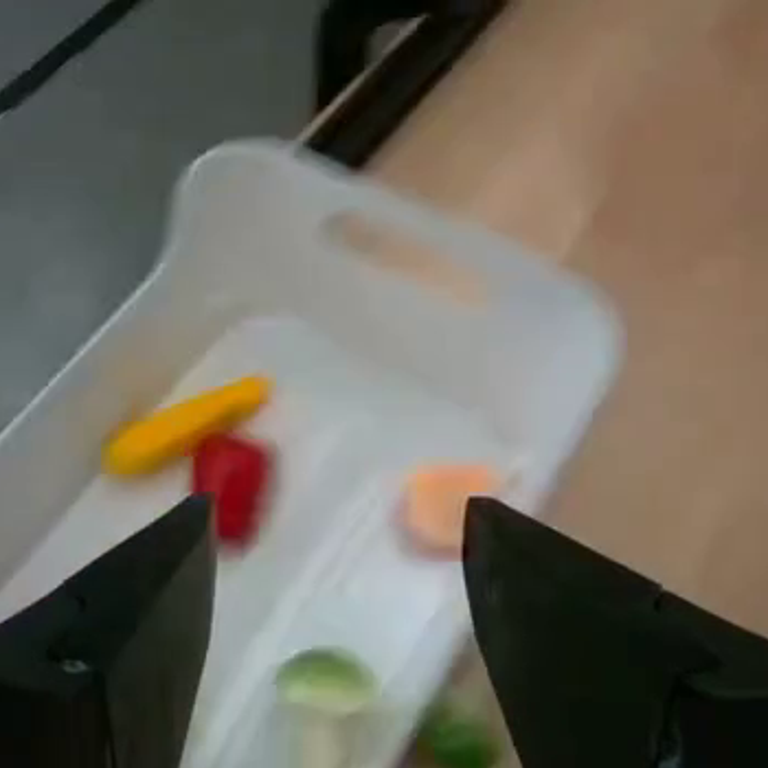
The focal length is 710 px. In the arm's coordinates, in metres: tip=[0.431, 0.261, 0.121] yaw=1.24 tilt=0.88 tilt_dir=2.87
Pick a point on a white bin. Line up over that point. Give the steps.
White bin: pixel (435, 354)
Going straight down, the gripper lands at: (348, 674)
Error right in the image: about 0.035 m
Error up in the image: about 0.102 m
Image right, in the arm's axes = (cos(yaw), sin(yaw)) = (cos(1.24), sin(1.24)) = (0.325, 0.946)
Image up, in the arm's axes = (-sin(yaw), cos(yaw)) = (-0.946, 0.325)
Move = error right * image right + error up * image up = 0.035 * (0.325, 0.946) + 0.102 * (-0.946, 0.325) = (-0.085, 0.066) m
New position = tip + move = (0.431, 0.261) + (-0.085, 0.066) = (0.346, 0.327) m
Length of the move = sqrt((-0.085)^2 + 0.066^2) = 0.108 m
Lined up before moving (within 0.02 m)? 0.108 >= 0.02, so no
